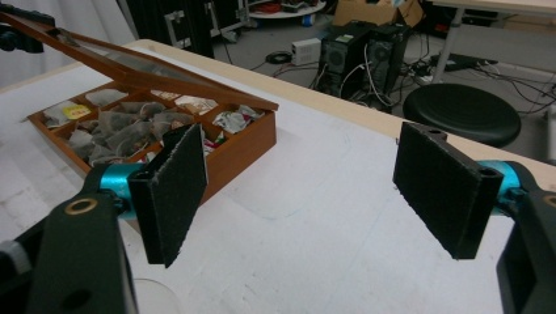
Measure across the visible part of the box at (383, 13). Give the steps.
Real size ≈ 70.8 cm
Edge pixels: (336, 13), (422, 13)
Size in pixels = 422 - 336 = 86 px
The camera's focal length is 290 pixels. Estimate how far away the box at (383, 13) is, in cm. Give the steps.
Distance = focal length * real size / size in pixels = 290 * 70.8 / 86 = 238.7 cm
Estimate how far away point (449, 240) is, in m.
0.083
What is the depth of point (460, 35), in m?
1.425
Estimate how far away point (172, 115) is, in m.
0.350
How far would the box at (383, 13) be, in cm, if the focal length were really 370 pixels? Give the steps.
Distance = focal length * real size / size in pixels = 370 * 70.8 / 86 = 304.6 cm
